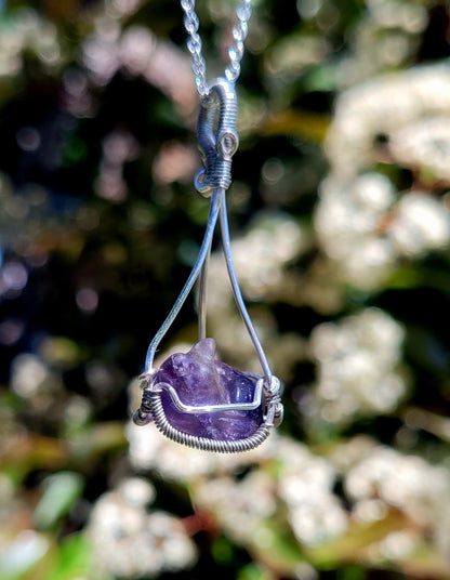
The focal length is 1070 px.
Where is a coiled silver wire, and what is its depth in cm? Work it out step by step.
Pixel: (201, 440)
Edge pixels: (151, 416), (257, 446)
Size in pixels = sqrt((257 - 151)^2 + (446 - 416)^2) = 110 px
True size: about 1.5 cm
Depth = focal length * true size / size in pixels = 1070 * 1.5 / 110 = 14.6 cm
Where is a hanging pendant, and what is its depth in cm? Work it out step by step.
Pixel: (198, 374)
Edge pixels: (208, 449), (217, 79)
Size in pixels = sqrt((217 - 208)^2 + (449 - 79)^2) = 370 px
True size: about 5.2 cm
Depth = focal length * true size / size in pixels = 1070 * 5.2 / 370 = 15.0 cm
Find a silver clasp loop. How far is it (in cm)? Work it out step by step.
Pixel: (216, 136)
Edge pixels: (209, 196), (222, 78)
Size in pixels = sqrt((222 - 209)^2 + (196 - 78)^2) = 119 px
True size: about 1.7 cm
Depth = focal length * true size / size in pixels = 1070 * 1.7 / 119 = 15.3 cm
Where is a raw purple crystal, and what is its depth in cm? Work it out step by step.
Pixel: (208, 391)
Edge pixels: (169, 357), (252, 434)
Size in pixels = sqrt((252 - 169)^2 + (434 - 357)^2) = 113 px
True size: about 1.6 cm
Depth = focal length * true size / size in pixels = 1070 * 1.6 / 113 = 15.2 cm
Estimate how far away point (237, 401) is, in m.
0.153
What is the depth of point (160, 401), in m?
0.149
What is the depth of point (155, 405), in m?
0.147
